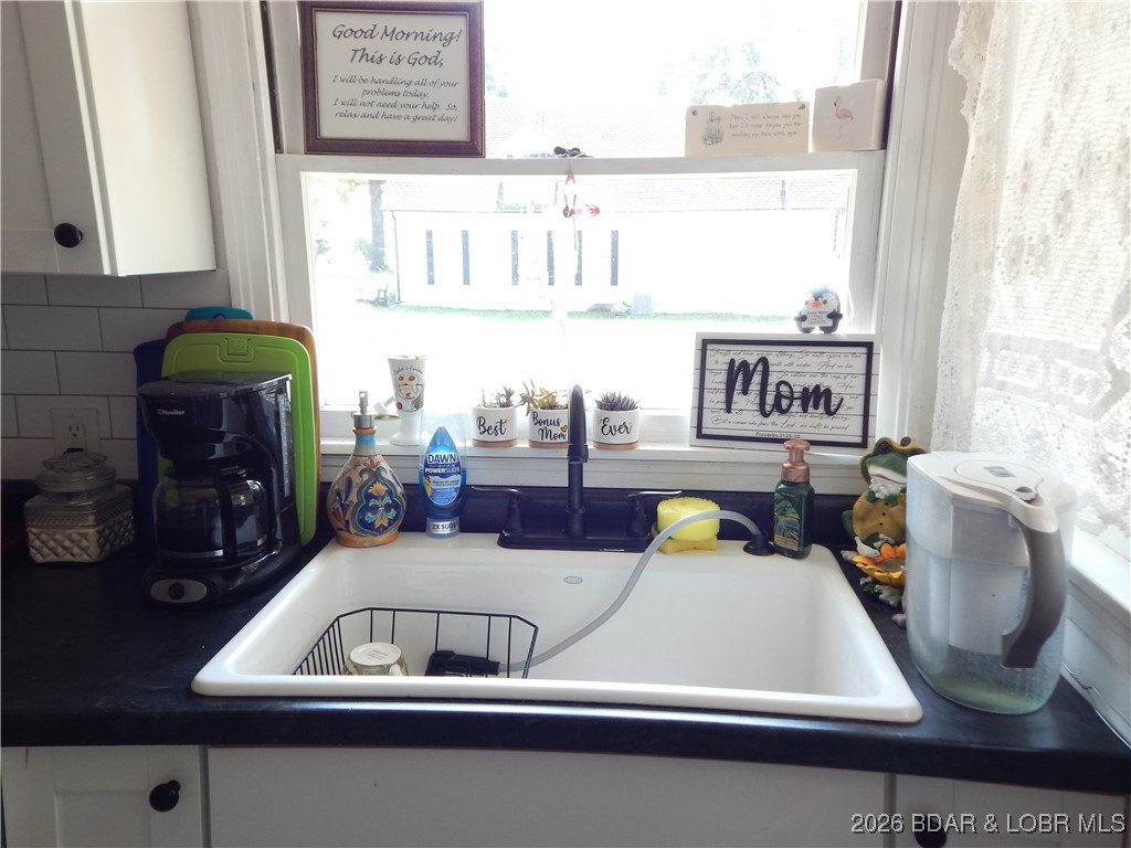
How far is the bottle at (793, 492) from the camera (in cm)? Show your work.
Endpoints: (797, 439), (790, 557)
True span ≈ 19.5 cm
Apparent span = √((797 − 790)² + (557 − 439)²) = 118 px
Focal length ≈ 750 px
Distance = focal length × true span / apparent span = 750 × 19.5 / 118 = 123.9 cm
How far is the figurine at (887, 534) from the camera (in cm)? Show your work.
Endpoints: (908, 437), (882, 602)
True span ≈ 24.9 cm
Apparent span = √((908 − 882)² + (602 − 437)²) = 167 px
Distance = focal length × true span / apparent span = 750 × 24.9 / 167 = 111.8 cm
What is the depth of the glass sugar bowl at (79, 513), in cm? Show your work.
Endpoints: (77, 448), (77, 563)
True span ≈ 20.2 cm
Apparent span = 563 − 448 = 115 px
Distance = focal length × true span / apparent span = 750 × 20.2 / 115 = 131.7 cm
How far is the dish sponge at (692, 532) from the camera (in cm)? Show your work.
Endpoints: (651, 531), (719, 531)
True span ≈ 11.6 cm
Apparent span = 719 − 651 = 68 px
Distance = focal length × true span / apparent span = 750 × 11.6 / 68 = 127.9 cm
